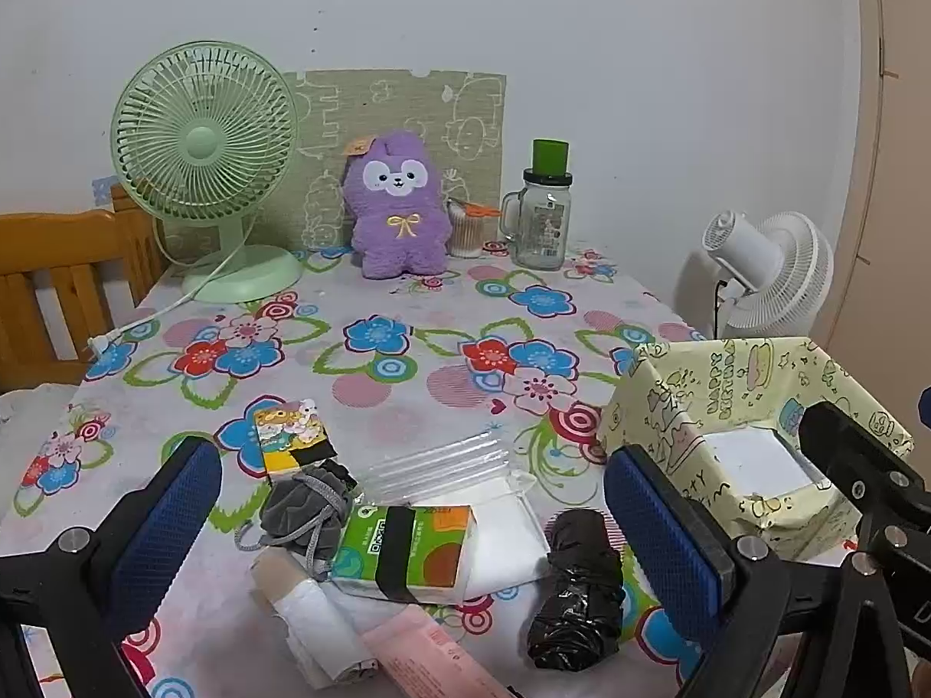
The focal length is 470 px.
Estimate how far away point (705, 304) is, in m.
0.958
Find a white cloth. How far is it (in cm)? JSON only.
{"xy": [20, 423], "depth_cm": 45.4}
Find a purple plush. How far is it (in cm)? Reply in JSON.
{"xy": [403, 226], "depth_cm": 63.6}
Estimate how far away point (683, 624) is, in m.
0.061
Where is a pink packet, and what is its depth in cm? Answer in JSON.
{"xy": [428, 665], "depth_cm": 19.1}
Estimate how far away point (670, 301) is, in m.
0.941
